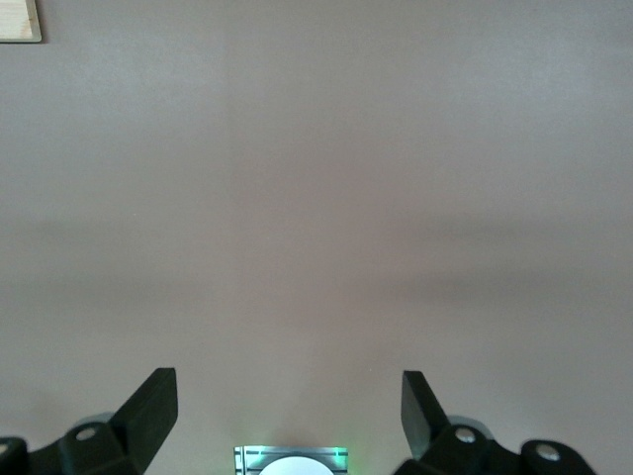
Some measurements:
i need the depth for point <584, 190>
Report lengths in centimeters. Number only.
53.1
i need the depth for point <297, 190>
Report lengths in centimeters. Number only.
53.2
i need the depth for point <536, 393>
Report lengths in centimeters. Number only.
62.4
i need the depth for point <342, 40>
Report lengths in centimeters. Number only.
47.9
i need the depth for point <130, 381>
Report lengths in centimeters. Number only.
62.0
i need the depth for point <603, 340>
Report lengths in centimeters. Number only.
59.7
